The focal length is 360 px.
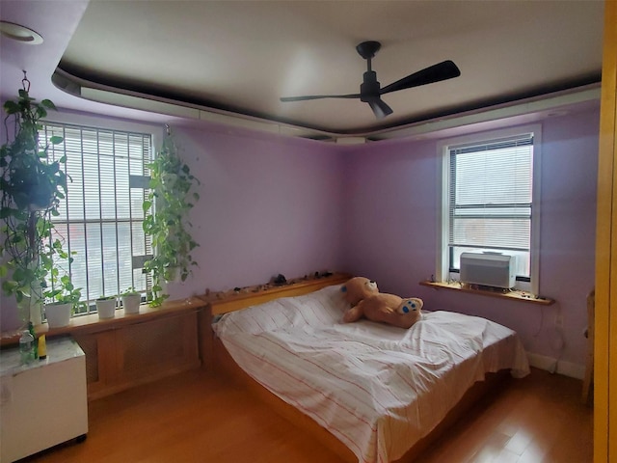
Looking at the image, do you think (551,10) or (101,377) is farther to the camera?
(101,377)

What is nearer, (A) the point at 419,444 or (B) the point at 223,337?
(A) the point at 419,444

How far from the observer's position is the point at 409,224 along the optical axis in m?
4.29

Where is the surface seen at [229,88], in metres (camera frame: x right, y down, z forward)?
(-0.64, -1.16, 2.89)

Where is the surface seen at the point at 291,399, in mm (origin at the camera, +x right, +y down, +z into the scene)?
(-114, 1140, 2410)

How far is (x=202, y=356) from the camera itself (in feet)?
11.2

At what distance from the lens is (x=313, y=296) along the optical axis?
3713 mm

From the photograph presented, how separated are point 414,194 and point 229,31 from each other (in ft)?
9.46

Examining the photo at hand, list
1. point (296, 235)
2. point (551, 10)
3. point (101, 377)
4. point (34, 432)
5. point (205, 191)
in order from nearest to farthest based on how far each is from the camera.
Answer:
1. point (551, 10)
2. point (34, 432)
3. point (101, 377)
4. point (205, 191)
5. point (296, 235)

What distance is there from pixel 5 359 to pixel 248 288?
202cm

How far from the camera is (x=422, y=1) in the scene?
176 cm

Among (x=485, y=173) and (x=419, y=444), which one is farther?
(x=485, y=173)

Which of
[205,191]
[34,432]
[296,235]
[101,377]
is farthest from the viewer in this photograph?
[296,235]

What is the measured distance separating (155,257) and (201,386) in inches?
47.3

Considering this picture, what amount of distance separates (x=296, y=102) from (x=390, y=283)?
2498mm

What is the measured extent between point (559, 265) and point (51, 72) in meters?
4.16

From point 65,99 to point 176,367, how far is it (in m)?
2.40

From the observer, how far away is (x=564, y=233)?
10.5ft

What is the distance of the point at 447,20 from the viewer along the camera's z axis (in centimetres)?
194

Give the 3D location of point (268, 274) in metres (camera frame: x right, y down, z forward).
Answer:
(-0.46, 0.50, 4.11)

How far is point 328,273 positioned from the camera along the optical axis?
4.65 metres

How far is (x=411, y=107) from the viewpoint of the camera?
346 cm

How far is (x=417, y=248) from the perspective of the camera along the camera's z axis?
4.21 m
